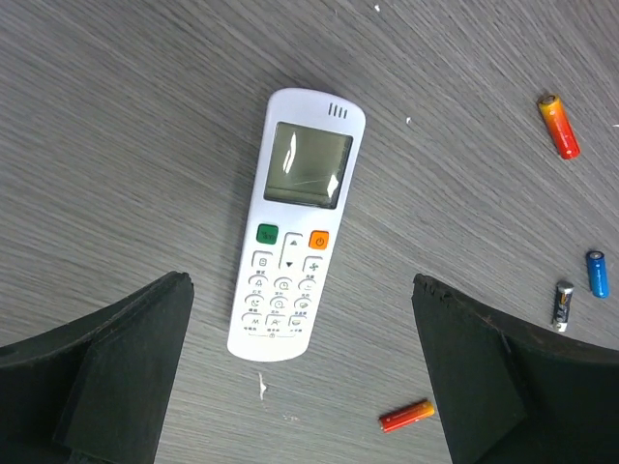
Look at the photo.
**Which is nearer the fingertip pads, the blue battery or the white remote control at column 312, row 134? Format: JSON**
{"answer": "white remote control"}

